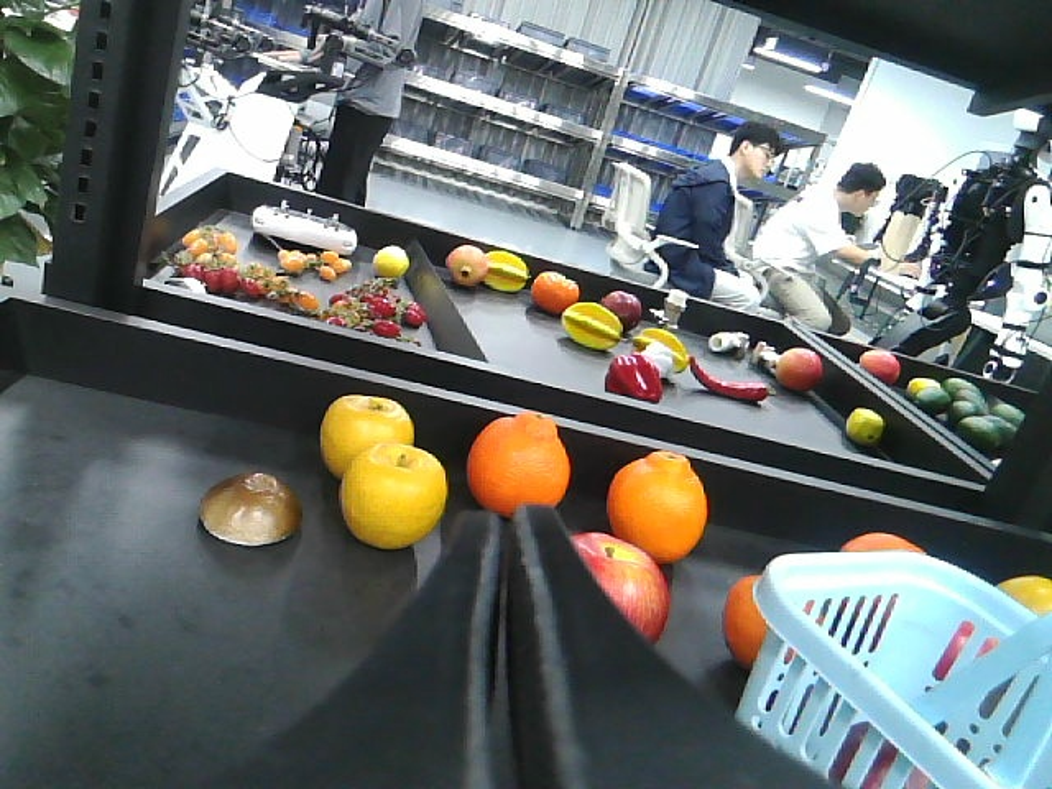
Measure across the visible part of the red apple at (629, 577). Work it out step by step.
Physical size ≈ 7.6 cm
Opposite edges: (594, 533), (664, 620)
Apparent size = sqrt((664 - 594)^2 + (620 - 533)^2) = 112 px
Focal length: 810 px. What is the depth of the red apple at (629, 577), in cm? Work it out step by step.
Depth = focal length * physical size / apparent size = 810 * 7.6 / 112 = 55.0 cm
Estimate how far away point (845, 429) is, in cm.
132.2
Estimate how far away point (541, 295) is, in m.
1.461
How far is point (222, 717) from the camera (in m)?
0.435
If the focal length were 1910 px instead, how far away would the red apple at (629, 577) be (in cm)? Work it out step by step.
Depth = focal length * physical size / apparent size = 1910 * 7.6 / 112 = 129.6 cm
